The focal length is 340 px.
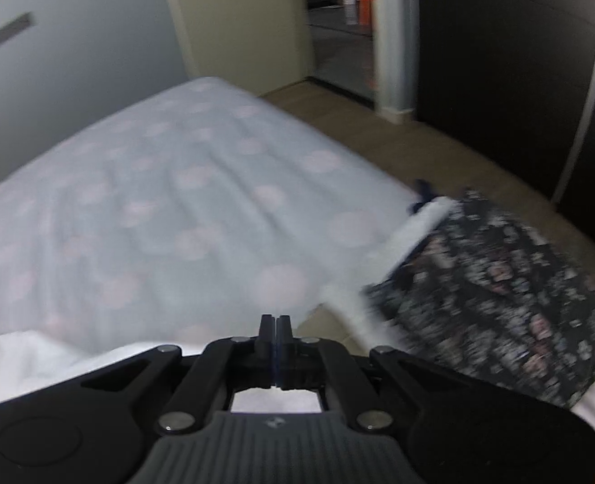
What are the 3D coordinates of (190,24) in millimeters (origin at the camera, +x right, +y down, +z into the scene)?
(-549, -1146, 1427)

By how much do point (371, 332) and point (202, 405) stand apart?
268 millimetres

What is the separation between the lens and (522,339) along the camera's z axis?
0.236 m

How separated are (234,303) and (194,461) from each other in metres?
0.413

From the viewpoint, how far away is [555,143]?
94.7 centimetres

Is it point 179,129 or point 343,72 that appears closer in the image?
point 179,129

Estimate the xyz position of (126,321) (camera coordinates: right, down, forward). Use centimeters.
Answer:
(-25.0, 11.8, 43.7)

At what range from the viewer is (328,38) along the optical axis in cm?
279.8

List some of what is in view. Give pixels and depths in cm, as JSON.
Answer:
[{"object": "open door", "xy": [237, 6], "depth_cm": 149.8}, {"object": "dark patterned folded cloth", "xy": [499, 300], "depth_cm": 26.5}]

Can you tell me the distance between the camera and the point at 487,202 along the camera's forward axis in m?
0.345

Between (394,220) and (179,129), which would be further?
(179,129)

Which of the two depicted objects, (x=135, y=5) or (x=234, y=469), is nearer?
(x=234, y=469)

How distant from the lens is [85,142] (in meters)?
0.870

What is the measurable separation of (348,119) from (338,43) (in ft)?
5.013

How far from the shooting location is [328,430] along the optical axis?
0.053 m

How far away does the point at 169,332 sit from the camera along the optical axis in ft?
1.387

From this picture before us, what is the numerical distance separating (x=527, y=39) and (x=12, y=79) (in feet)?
7.510

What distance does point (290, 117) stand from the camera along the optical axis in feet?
2.576
